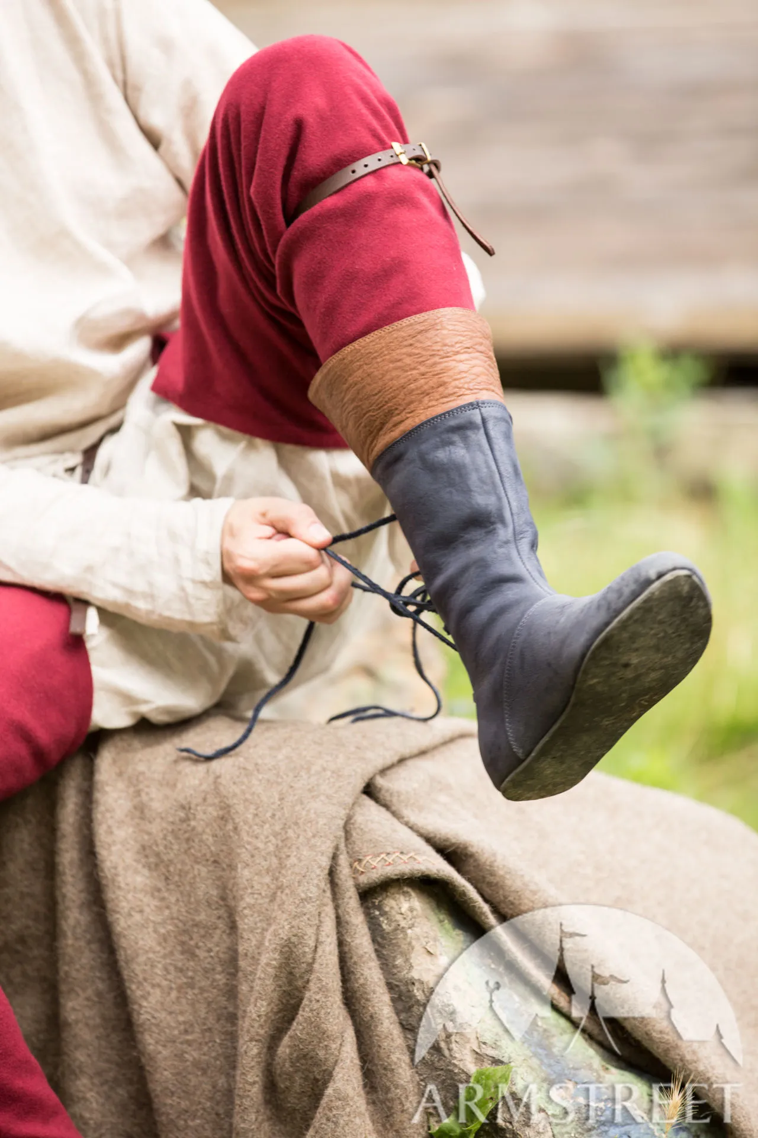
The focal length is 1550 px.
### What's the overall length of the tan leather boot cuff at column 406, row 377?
13.3 centimetres.

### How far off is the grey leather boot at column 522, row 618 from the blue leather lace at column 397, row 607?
18.8 centimetres.

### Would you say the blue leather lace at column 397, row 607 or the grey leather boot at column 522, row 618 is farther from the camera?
The blue leather lace.

